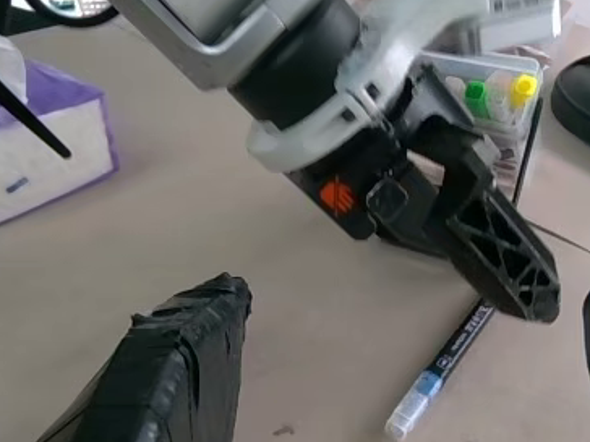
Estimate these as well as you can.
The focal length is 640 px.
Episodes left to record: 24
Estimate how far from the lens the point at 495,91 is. The z-distance from the camera to the point at 495,91 is 0.285 metres.
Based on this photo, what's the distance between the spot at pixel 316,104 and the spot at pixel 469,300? Taking depth into account, the spot at pixel 316,104 and the spot at pixel 469,300 are 0.151 metres apart.
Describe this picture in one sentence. A robot arm with a black gripper reaches over a beige table holding a marker-like pen, a clear container of small items and a purple and white box.
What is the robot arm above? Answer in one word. Table
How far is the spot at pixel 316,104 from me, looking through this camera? The range from the camera to the spot at pixel 316,104 is 0.198 metres.
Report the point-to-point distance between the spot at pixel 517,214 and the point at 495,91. The direct distance between the spot at pixel 517,214 and the point at 495,91 works out to 0.086 metres.
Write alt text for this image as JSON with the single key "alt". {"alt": "Robot arm with a black gripper over a cluttered tabletop"}
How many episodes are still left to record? 24 episodes
